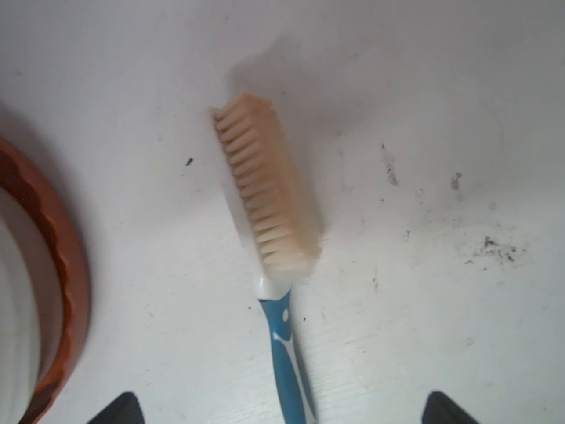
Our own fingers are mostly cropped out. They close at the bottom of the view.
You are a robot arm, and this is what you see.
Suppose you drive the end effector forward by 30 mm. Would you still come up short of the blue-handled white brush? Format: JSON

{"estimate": true}

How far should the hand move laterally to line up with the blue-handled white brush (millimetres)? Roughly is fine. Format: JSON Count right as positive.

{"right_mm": -8}

